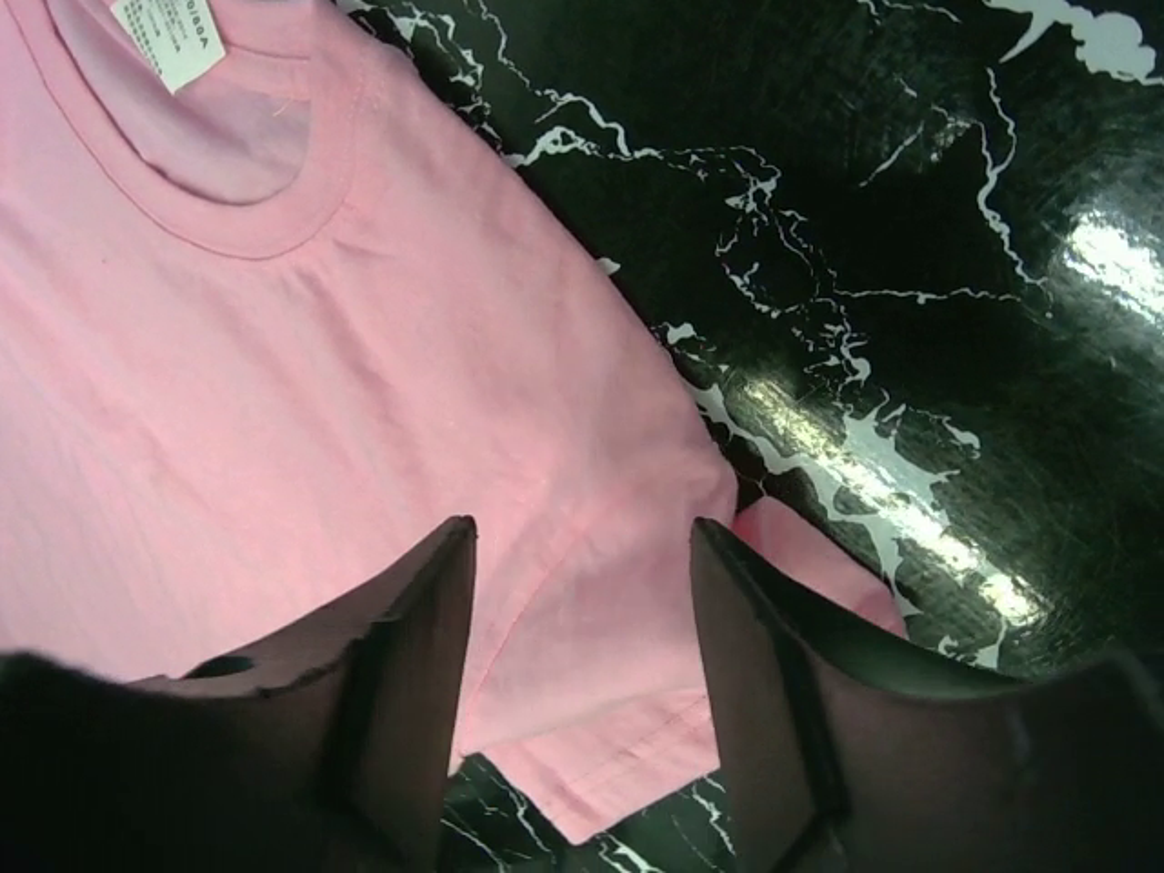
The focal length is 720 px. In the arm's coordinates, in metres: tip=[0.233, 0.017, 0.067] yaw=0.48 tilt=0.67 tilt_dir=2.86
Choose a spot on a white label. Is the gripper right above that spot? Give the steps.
White label: pixel (175, 35)
Where the gripper would land: (674, 449)
Offset right in the image: about -0.167 m
Offset up in the image: about 0.105 m
Image right, in the arm's axes = (cos(yaw), sin(yaw)) = (cos(0.48), sin(0.48)) = (0.887, 0.462)
Image up, in the arm's axes = (-sin(yaw), cos(yaw)) = (-0.462, 0.887)
Move = offset right * image right + offset up * image up = -0.167 * (0.887, 0.462) + 0.105 * (-0.462, 0.887) = (-0.197, 0.016) m
Goal = tip + move = (0.233, 0.017) + (-0.197, 0.016) = (0.036, 0.033) m
Length of the move = sqrt((-0.197)^2 + 0.016^2) = 0.198 m
Lined up (within 0.02 m)? 0.198 >= 0.02, so no
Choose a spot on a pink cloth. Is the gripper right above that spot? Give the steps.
Pink cloth: pixel (304, 335)
Where the gripper would land: (674, 449)
Offset right in the image: about -0.138 m
Offset up in the image: about 0.013 m
Image right, in the arm's axes = (cos(yaw), sin(yaw)) = (cos(0.48), sin(0.48)) = (0.887, 0.462)
Image up, in the arm's axes = (-sin(yaw), cos(yaw)) = (-0.462, 0.887)
Move = offset right * image right + offset up * image up = -0.138 * (0.887, 0.462) + 0.013 * (-0.462, 0.887) = (-0.128, -0.052) m
Goal = tip + move = (0.233, 0.017) + (-0.128, -0.052) = (0.105, -0.035) m
Length of the move = sqrt((-0.128)^2 + (-0.052)^2) = 0.138 m
Lined up (within 0.02 m)? 0.138 >= 0.02, so no
